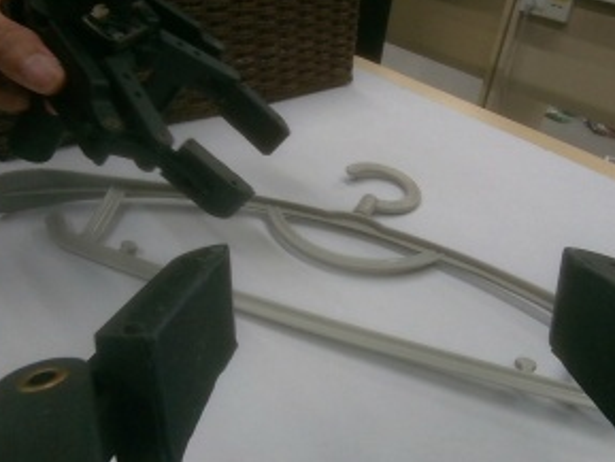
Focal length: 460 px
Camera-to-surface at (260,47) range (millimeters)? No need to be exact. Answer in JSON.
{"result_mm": 458}

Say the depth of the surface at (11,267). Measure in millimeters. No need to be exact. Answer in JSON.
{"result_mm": 275}

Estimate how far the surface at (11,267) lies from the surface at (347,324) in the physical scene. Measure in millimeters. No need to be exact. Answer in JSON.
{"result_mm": 192}

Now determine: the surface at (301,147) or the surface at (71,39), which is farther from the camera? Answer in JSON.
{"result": "surface at (301,147)"}

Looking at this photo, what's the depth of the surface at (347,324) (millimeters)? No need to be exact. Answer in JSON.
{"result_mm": 246}

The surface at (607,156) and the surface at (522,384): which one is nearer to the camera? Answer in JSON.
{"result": "surface at (522,384)"}

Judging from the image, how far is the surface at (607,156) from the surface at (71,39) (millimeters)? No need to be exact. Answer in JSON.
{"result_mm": 2427}

